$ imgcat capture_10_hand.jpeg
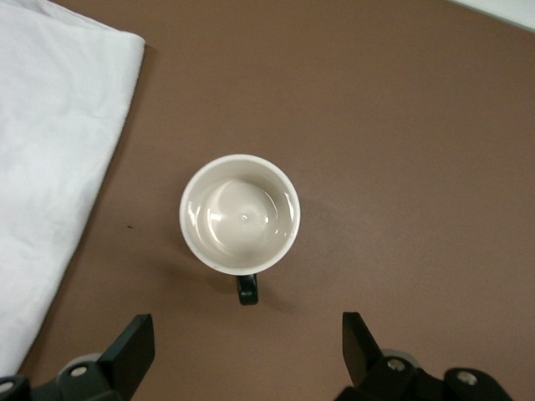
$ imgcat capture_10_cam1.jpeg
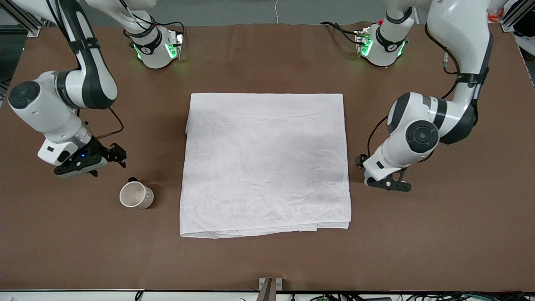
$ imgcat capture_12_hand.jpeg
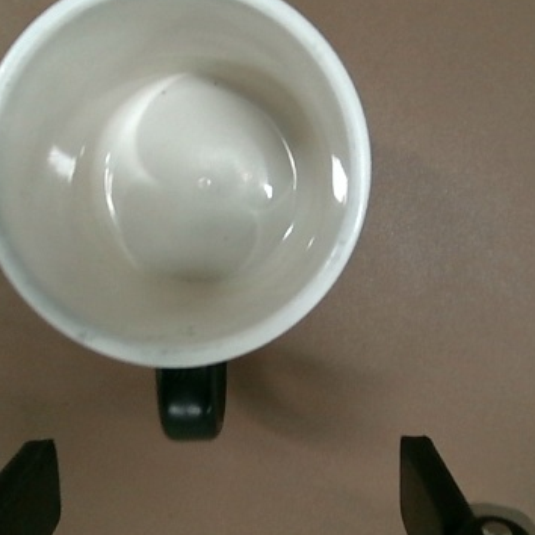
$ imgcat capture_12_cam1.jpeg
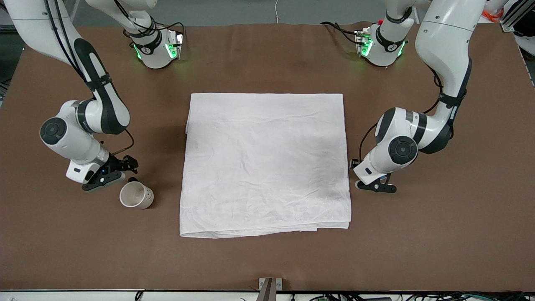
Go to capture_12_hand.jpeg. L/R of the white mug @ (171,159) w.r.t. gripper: left
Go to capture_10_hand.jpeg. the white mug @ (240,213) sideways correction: 1.8 cm left
